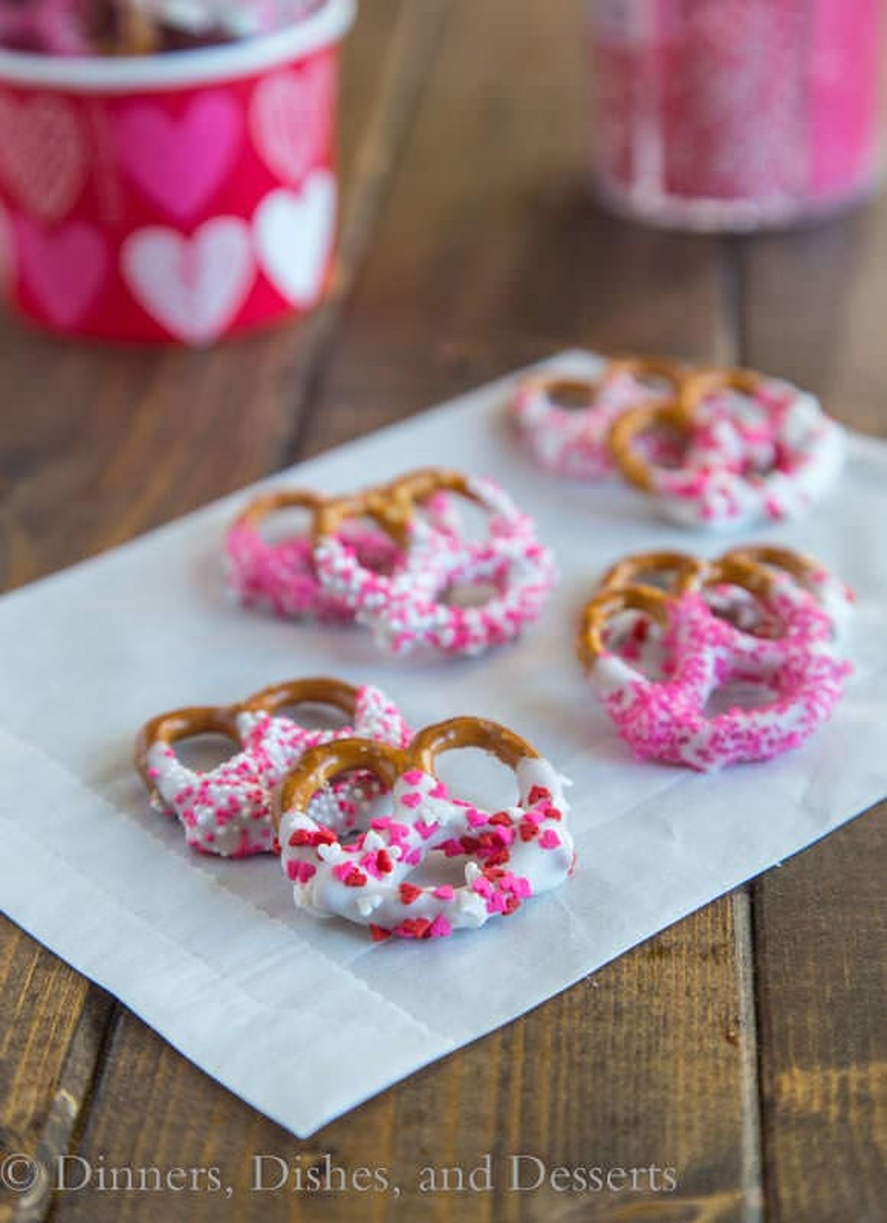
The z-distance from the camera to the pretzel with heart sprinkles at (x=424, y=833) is 0.470 m.
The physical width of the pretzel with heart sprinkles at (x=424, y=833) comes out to 0.049 m.
